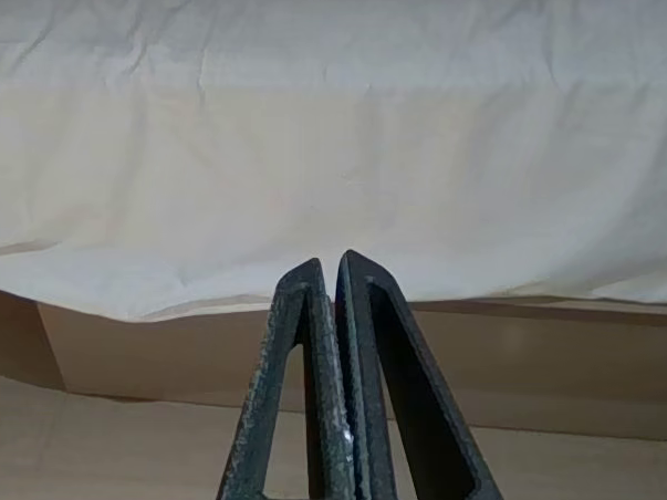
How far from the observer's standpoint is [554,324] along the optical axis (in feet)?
2.871

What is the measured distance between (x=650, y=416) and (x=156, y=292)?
67.1cm

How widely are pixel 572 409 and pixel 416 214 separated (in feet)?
1.461

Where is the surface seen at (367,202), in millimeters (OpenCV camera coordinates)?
(30, -42, 690)

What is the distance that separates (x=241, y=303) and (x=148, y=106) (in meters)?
0.217

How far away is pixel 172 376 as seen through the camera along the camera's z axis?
982 mm

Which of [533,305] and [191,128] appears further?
[533,305]

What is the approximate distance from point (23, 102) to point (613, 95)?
51.7cm

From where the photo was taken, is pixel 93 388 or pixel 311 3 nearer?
pixel 311 3

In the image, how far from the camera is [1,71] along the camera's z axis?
0.648m

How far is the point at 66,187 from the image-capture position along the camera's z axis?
2.286ft

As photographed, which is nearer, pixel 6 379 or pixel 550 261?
pixel 550 261

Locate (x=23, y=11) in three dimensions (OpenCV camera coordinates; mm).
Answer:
(-289, -221, 663)

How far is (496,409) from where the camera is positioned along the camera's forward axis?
0.986 meters

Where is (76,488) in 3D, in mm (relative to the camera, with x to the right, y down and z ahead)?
(-339, 315, 897)

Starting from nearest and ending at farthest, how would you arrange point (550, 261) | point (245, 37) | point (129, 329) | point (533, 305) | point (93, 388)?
point (245, 37) < point (550, 261) < point (533, 305) < point (129, 329) < point (93, 388)

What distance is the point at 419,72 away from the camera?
63.2 centimetres

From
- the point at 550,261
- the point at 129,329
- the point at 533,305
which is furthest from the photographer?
the point at 129,329

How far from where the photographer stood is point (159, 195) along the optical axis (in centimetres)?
69.8

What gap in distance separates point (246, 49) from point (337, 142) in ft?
0.372

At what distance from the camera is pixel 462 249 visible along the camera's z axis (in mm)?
707

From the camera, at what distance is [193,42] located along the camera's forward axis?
0.640 meters

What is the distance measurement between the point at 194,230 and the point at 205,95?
0.141 m
